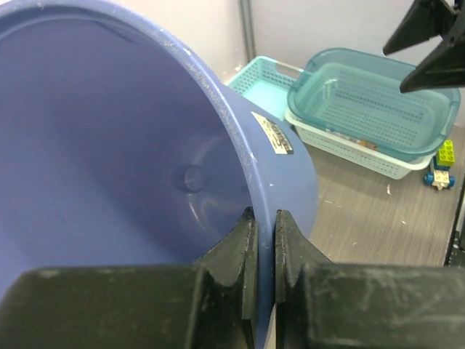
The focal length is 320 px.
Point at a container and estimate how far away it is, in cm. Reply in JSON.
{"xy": [346, 98], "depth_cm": 88.0}
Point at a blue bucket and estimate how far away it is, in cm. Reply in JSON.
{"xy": [123, 155], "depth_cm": 25.7}
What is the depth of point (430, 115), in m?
0.777
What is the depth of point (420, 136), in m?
0.773
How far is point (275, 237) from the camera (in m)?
0.103
